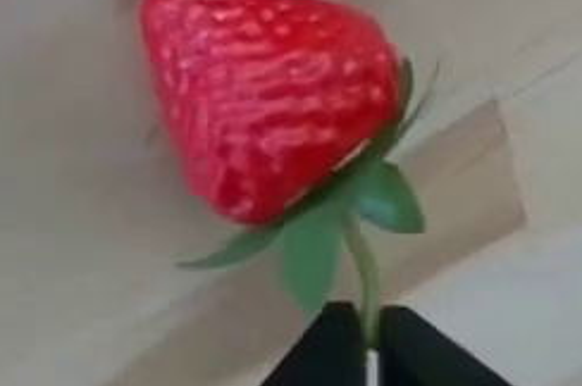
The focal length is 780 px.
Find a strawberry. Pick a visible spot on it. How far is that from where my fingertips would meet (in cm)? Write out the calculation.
Where the fingertips would meet: at (360, 346), depth ≈ 11.0 cm
Strawberry: at (280, 82), depth ≈ 9.4 cm
Ahead = object depth - fingertip depth = 9.4 - 11.0 = -1.6 cm
Right of the fingertips ≈ -1.1 cm
Down from the fingertips ≈ -3.5 cm
Total distance = √(ahead² + right² + down²) = √((-1.6)² + (-1.1)² + (-3.5)²) = 4.0 cm
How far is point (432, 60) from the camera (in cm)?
12.8
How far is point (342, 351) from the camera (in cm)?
8.5
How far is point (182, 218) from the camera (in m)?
0.121
